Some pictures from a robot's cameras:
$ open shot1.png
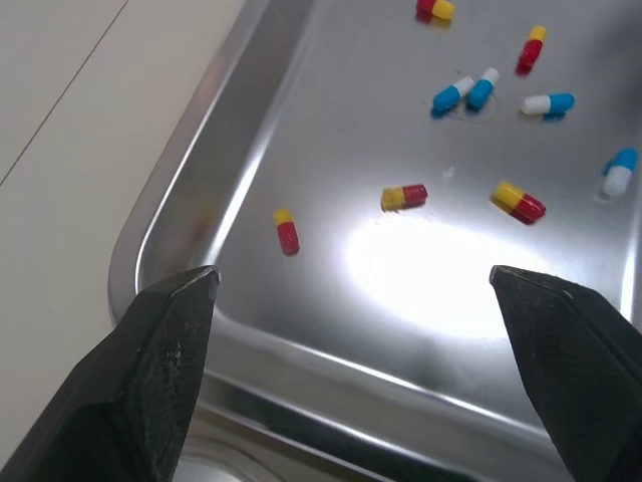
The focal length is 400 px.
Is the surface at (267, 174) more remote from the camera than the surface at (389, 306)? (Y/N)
Y
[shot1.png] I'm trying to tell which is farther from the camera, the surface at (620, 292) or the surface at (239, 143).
surface at (239, 143)
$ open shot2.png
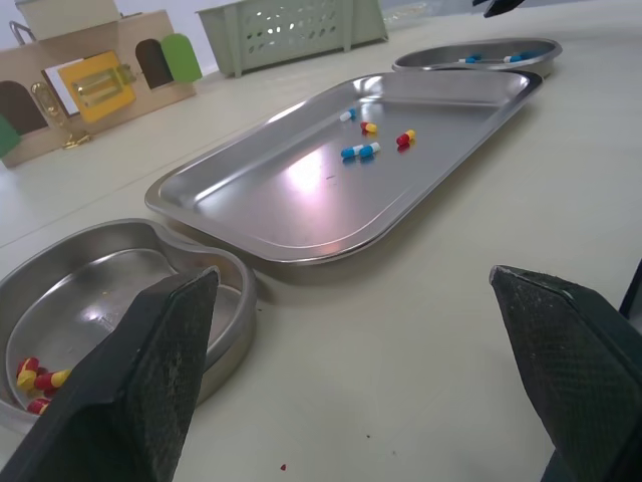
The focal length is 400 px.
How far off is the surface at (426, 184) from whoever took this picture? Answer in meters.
0.217
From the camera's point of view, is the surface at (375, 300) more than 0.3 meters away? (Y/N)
N
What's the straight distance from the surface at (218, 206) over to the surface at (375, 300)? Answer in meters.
0.165
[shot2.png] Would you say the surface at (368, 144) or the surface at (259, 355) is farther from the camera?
surface at (368, 144)
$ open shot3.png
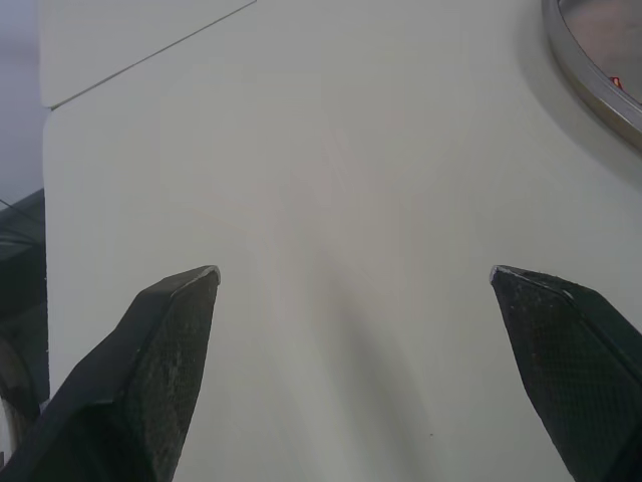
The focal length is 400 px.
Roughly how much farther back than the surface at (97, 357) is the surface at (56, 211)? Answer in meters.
0.200
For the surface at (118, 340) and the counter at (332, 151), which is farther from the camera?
counter at (332, 151)
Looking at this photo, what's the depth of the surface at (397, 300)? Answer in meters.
0.173
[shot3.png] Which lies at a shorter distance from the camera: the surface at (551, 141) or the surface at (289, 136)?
surface at (551, 141)
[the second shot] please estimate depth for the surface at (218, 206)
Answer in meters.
0.299
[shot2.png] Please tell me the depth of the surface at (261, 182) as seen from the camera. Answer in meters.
0.321
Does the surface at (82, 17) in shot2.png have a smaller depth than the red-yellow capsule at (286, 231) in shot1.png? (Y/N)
N
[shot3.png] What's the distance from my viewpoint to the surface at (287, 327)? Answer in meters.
0.181
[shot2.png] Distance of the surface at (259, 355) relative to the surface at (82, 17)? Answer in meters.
0.558
